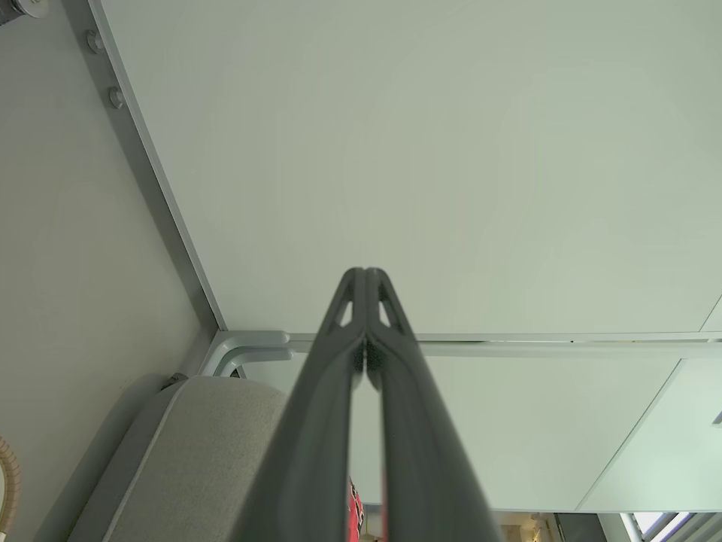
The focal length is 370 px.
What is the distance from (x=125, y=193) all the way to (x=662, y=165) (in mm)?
950

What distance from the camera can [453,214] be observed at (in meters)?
0.686

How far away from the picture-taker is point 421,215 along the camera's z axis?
27.33 inches

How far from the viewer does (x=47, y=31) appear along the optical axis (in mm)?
504

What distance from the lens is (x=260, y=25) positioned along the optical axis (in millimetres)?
515

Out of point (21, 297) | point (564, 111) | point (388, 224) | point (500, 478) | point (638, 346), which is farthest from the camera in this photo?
point (500, 478)

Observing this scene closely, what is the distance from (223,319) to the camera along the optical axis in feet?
3.014

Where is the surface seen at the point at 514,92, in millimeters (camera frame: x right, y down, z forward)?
(233, -271, 545)

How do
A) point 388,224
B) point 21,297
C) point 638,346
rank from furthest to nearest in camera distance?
point 638,346
point 388,224
point 21,297

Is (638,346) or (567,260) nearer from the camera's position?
(567,260)

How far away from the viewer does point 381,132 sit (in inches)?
23.65

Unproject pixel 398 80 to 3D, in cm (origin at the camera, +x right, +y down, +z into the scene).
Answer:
(5.9, -29.1, 54.9)

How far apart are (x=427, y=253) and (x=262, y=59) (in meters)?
0.454

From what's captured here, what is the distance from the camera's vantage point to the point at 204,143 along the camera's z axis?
0.633 m

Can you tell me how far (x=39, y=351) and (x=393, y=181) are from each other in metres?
0.611

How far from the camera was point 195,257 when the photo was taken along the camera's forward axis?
0.798 metres

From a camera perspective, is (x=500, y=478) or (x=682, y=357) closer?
(x=682, y=357)

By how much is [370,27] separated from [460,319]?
0.617m

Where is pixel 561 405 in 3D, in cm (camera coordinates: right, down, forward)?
(56.9, 38.0, 105.1)

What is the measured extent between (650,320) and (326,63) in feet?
2.829

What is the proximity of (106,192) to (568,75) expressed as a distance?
77.9cm

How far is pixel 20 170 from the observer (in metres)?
0.478

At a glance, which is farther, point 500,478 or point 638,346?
point 500,478
